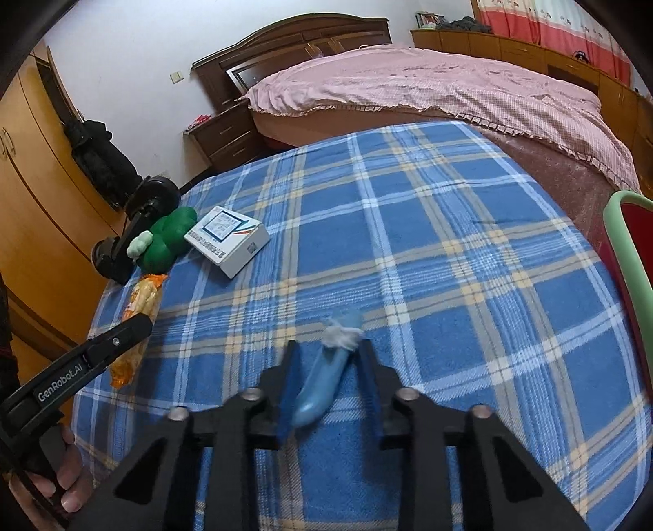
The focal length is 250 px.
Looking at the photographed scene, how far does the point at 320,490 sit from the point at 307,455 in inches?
0.81

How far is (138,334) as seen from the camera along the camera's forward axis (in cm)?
13.3

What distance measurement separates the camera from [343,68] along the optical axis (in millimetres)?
1154

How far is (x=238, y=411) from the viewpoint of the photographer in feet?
0.229

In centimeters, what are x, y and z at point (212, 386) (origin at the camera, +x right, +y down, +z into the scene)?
(-7.4, 6.6, 14.0)

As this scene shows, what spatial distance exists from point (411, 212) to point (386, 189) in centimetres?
3.9

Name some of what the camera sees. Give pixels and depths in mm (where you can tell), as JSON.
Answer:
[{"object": "white tuft", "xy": [342, 337], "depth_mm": 126}, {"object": "orange wardrobe", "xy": [36, 204]}]

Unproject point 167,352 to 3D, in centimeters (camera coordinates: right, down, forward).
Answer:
(-12.8, 5.5, 16.7)

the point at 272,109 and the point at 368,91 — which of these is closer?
the point at 368,91

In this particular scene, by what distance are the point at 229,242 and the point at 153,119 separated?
6.295 ft

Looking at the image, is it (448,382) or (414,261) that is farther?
(414,261)

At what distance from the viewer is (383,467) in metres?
0.091

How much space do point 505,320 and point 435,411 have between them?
0.261ft

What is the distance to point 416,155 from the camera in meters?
0.224

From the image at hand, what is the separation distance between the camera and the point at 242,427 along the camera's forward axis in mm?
63

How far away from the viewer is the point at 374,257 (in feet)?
0.533

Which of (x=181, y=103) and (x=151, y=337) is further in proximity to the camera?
(x=181, y=103)

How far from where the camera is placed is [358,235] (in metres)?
0.178
